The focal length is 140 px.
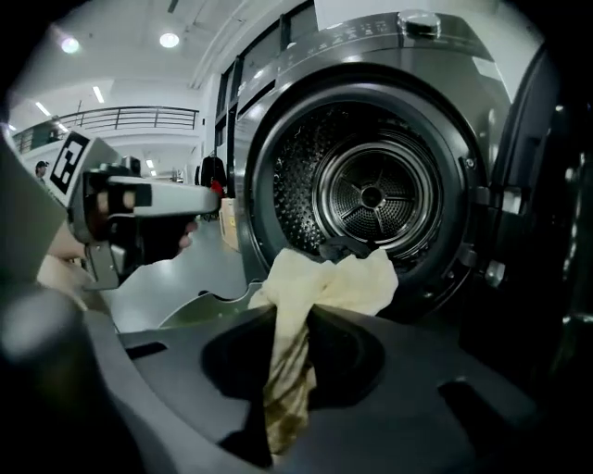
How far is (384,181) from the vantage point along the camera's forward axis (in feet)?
1.709

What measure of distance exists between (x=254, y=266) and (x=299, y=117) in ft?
1.279

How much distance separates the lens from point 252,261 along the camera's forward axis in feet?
1.337

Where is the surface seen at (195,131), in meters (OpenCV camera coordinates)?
(-3.291, -3.411, 3.401)

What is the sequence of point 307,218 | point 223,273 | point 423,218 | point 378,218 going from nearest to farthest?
point 423,218 < point 378,218 < point 307,218 < point 223,273

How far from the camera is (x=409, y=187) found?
1.520 ft

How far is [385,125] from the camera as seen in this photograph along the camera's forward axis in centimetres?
41.4

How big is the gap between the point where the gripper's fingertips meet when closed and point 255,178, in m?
0.313

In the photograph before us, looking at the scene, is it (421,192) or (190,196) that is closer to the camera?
(190,196)

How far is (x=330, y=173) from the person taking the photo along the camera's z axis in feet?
2.132

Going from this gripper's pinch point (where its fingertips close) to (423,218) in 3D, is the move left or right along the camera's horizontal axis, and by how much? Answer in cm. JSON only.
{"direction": "right", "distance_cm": 50.4}

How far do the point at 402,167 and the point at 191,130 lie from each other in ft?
18.668

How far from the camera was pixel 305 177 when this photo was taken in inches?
24.86

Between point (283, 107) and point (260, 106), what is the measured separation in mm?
64

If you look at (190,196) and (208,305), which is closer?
(190,196)

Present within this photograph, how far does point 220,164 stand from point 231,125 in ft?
3.187

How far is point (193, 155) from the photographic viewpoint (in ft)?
12.465

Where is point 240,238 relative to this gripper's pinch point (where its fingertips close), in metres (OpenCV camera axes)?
(-0.171, -0.042, 0.327)

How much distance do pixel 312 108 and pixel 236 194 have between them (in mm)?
302

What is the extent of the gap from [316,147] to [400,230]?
0.513m

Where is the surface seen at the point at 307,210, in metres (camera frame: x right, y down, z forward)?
(0.058, -0.122, 0.692)

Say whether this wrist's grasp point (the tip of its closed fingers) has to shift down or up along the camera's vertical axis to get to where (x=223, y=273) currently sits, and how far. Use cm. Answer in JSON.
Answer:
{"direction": "down", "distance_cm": 21.1}

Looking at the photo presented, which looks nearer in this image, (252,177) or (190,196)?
(190,196)

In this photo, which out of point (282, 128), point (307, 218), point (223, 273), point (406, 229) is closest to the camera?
point (282, 128)

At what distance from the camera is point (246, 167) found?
1.075ft

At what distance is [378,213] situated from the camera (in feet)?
1.864

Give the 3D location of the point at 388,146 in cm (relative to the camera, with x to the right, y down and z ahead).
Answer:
(38.2, -36.3, 45.5)
